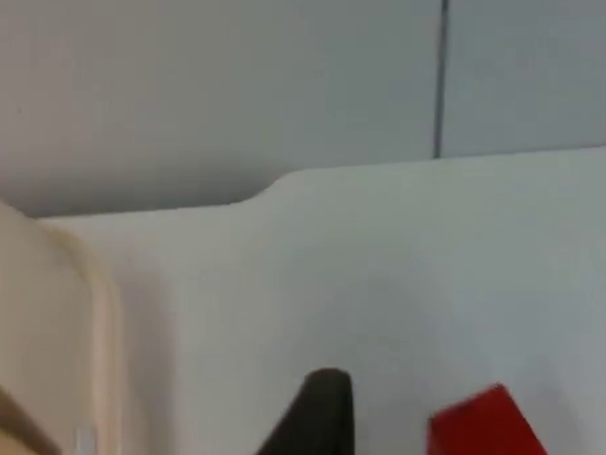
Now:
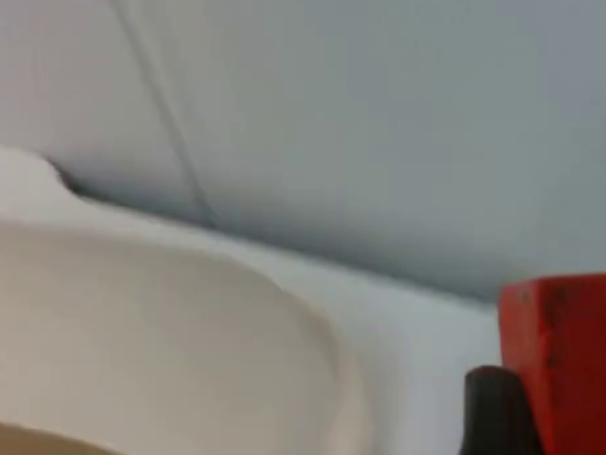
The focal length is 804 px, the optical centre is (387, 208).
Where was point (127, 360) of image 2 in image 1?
out of view
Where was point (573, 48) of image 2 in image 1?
out of view
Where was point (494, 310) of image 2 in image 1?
[245, 225]
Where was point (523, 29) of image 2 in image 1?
out of view
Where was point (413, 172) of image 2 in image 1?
[128, 119]
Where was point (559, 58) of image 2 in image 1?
out of view
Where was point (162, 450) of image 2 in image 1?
out of view
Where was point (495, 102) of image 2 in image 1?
[177, 23]
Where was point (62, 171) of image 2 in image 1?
out of view
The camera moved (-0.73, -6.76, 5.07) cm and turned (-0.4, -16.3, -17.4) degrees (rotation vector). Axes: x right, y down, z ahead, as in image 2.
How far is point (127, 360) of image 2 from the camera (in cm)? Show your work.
Same point in image 1: out of view, so can't triangulate
Depth ≈ 52.2 cm
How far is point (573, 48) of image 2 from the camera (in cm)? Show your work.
Same point in image 1: out of view, so can't triangulate
Depth ≈ 39.9 cm
